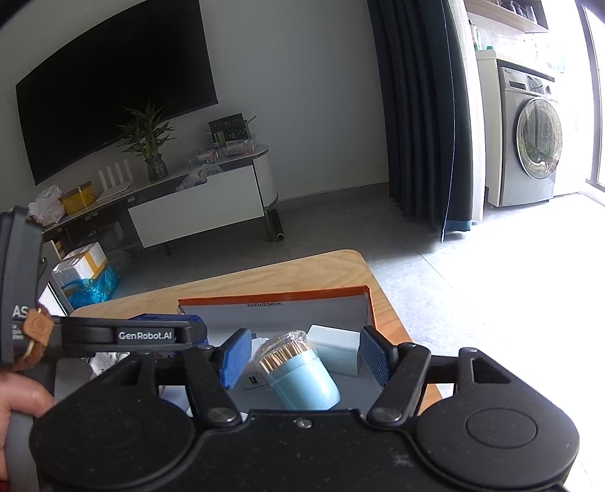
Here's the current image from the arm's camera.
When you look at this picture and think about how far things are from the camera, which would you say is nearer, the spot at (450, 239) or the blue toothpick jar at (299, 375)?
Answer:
the blue toothpick jar at (299, 375)
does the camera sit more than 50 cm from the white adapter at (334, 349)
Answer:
no
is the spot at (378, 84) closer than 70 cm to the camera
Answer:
no
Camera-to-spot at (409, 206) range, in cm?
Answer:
128.2 cm
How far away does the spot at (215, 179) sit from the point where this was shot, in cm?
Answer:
106.3 cm
